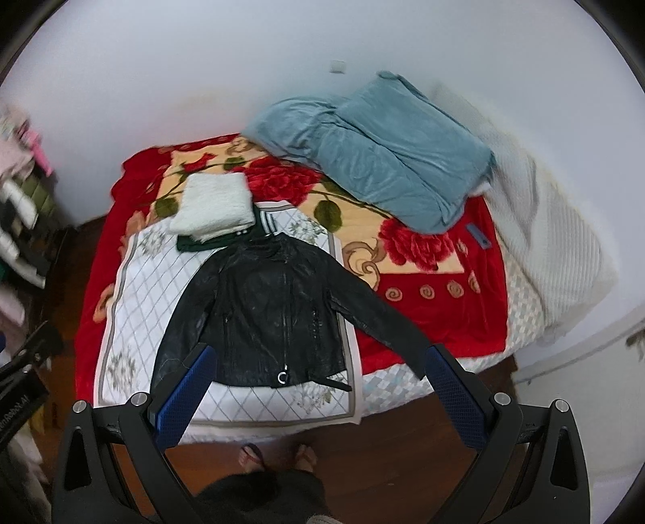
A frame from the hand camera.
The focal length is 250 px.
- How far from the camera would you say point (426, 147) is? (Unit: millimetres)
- 787 millimetres
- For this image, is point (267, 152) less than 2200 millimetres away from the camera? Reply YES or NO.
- YES
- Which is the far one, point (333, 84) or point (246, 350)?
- point (333, 84)
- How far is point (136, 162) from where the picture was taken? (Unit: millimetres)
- 1001 millimetres
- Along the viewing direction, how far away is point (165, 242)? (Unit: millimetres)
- 769 millimetres
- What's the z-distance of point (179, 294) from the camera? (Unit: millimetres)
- 672 millimetres
